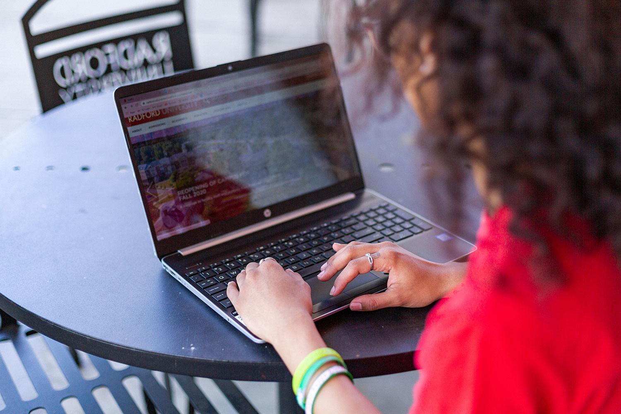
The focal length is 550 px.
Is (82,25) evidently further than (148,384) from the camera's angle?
Yes

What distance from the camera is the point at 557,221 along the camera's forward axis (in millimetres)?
530

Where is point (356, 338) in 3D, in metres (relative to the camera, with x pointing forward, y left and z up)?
(0.78, -0.06, -0.18)

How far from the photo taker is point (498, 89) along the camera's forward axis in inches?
19.6

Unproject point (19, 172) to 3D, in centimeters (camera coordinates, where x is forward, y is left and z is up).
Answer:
(122, 64, 8)

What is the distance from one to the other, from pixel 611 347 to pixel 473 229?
0.48m

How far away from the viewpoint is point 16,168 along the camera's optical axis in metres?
1.23

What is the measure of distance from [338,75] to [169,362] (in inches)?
20.1

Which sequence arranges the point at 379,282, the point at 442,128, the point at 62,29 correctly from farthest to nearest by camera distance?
the point at 62,29 > the point at 379,282 > the point at 442,128

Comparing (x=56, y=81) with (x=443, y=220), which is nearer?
(x=443, y=220)

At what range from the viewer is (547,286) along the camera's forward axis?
0.55 metres

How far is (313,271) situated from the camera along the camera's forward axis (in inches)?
35.3

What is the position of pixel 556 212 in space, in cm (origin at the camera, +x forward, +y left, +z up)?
(52, -23, -1)

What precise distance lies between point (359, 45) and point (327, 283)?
1.22 feet

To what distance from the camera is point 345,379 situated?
71 centimetres

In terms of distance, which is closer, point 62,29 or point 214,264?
point 214,264

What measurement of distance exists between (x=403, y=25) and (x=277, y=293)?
1.35ft

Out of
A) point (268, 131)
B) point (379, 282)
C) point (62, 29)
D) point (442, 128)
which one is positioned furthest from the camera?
point (62, 29)

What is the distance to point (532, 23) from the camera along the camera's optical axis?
50cm

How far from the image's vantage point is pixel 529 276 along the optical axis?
0.56 meters

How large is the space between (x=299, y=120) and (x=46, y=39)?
39.1 inches

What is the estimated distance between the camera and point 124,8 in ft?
17.3

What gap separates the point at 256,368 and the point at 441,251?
405 mm
